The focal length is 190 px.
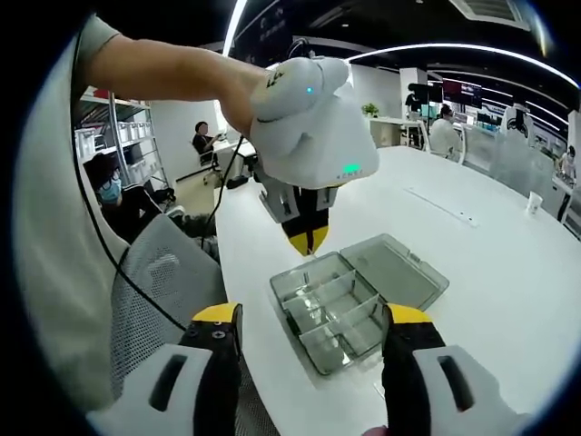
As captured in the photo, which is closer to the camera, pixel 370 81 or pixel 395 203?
pixel 395 203

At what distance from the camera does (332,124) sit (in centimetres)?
8.5

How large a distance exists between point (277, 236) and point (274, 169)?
330mm

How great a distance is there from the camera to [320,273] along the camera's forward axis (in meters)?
0.307

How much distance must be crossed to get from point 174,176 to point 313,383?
192.38 inches

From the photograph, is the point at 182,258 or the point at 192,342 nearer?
the point at 192,342

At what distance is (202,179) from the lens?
12.274 feet

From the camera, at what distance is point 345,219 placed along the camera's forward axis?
46.1cm

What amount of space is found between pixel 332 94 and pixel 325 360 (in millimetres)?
267

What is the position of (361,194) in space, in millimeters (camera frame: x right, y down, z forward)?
(172, -79, 560)

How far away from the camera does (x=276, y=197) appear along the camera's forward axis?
0.170 metres

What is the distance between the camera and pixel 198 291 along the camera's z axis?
278 mm

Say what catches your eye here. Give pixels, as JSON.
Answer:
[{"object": "mesh chair", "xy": [163, 272]}, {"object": "box", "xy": [338, 313]}, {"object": "white desk", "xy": [508, 272]}]

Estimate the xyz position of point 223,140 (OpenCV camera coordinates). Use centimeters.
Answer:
(-137.9, -136.9, 283.3)

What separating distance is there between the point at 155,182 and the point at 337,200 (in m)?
3.775

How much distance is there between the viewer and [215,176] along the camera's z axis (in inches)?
144.85

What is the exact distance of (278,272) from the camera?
340 millimetres

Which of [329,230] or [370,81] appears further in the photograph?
[370,81]
